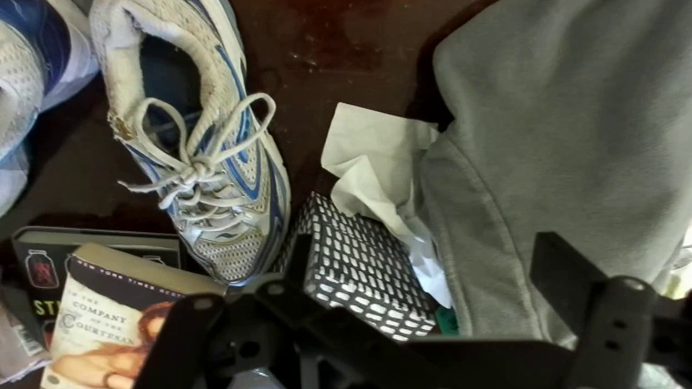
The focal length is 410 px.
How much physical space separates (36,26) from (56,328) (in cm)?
27.2

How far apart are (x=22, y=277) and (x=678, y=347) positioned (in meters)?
0.48

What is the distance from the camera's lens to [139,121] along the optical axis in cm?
26.8

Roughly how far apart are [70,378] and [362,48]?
1.378ft

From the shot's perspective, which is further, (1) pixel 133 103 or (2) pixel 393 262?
(2) pixel 393 262

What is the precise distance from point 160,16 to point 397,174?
0.24 m

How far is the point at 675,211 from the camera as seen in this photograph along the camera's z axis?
283mm

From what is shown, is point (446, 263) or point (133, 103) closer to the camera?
point (133, 103)

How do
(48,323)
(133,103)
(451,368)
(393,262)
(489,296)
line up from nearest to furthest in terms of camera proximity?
(451,368), (133,103), (489,296), (393,262), (48,323)

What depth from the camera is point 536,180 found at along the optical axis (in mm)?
310

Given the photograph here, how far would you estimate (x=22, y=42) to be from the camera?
25.1 centimetres

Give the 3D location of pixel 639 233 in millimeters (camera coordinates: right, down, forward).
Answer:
(208, 27, 286)

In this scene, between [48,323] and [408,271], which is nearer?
[408,271]

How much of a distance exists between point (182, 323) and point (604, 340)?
0.10 meters

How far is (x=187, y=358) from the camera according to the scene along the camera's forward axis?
8.8cm

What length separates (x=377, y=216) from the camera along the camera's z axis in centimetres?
40.6

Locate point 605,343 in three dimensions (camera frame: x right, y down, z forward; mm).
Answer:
(54, 31, 85)

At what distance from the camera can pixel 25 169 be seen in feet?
1.18

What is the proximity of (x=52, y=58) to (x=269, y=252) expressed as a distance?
0.22 m

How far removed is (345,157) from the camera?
0.39m

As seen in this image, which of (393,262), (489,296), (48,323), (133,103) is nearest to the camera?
(133,103)

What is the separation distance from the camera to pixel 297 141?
1.250 ft

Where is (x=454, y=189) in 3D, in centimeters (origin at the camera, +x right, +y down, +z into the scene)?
(8.8, -0.4, 32.9)
